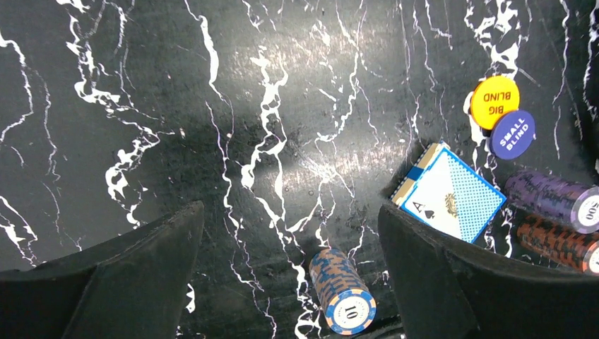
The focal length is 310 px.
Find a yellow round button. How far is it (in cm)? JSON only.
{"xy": [496, 98], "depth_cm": 28.1}
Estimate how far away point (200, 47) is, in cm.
23.5
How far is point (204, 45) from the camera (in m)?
0.235
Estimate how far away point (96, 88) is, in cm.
23.0
